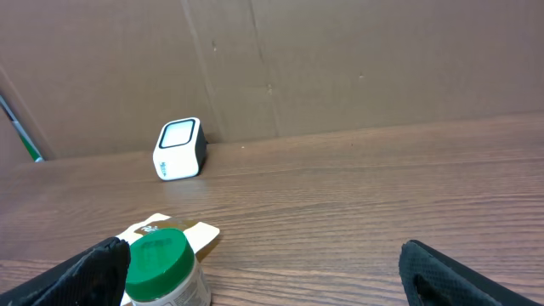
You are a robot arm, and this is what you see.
the white barcode scanner breadth:
11.5 cm
closest to lens, the jar or the white barcode scanner:
The jar
